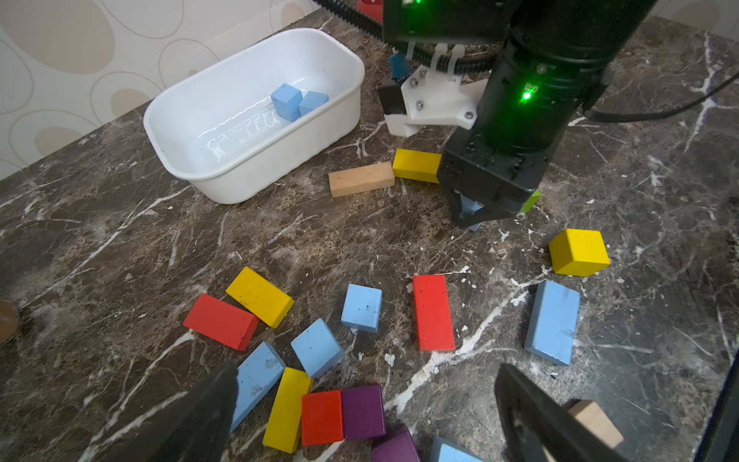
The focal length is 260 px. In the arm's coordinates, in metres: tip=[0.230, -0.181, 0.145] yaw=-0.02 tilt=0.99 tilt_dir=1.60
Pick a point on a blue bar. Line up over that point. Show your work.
Blue bar: at (255, 375)
Going straight down, the gripper lands at: (378, 382)
Error right in the picture ≈ -0.101 m
Error up in the picture ≈ 0.005 m
Picture right, in the arm's axes = (cos(yaw), sin(yaw)) = (cos(-0.02), sin(-0.02)) = (1.000, -0.020)
Picture up, in the arm's axes = (-sin(yaw), cos(yaw)) = (0.020, 1.000)
Move = error right · picture right + error up · picture up = -0.101 · (1.000, -0.020) + 0.005 · (0.020, 1.000) = (-0.101, 0.007) m
Goal = tip + move = (0.230, -0.181) + (-0.101, 0.007) = (0.129, -0.174) m
Distance to move = √((-0.101)² + 0.007²) = 0.101 m
Lined up already (within 0.02 m)? 0.101 ≥ 0.02, so no
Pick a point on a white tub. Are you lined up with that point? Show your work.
White tub: at (223, 123)
Going straight down, the gripper lands at: (378, 382)
Error right in the picture ≈ -0.211 m
Error up in the picture ≈ 0.302 m
Picture right, in the arm's axes = (cos(yaw), sin(yaw)) = (cos(-0.02), sin(-0.02)) = (1.000, -0.020)
Picture up, in the arm's axes = (-sin(yaw), cos(yaw)) = (0.020, 1.000)
Move = error right · picture right + error up · picture up = -0.211 · (1.000, -0.020) + 0.302 · (0.020, 1.000) = (-0.205, 0.306) m
Goal = tip + move = (0.230, -0.181) + (-0.205, 0.306) = (0.025, 0.125) m
Distance to move = √((-0.205)² + 0.306²) = 0.368 m
Lined up (within 0.02 m)? 0.368 ≥ 0.02, so no
